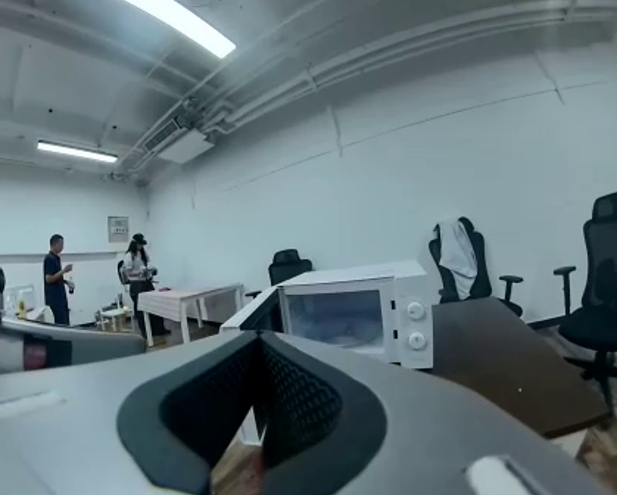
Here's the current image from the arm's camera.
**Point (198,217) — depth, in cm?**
About 333 cm.

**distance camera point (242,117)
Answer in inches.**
About 91 in.

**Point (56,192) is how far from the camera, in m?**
About 2.42 m.

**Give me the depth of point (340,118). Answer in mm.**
About 2280 mm.

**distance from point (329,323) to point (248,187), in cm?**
About 247 cm.

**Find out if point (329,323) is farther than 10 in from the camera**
Yes.

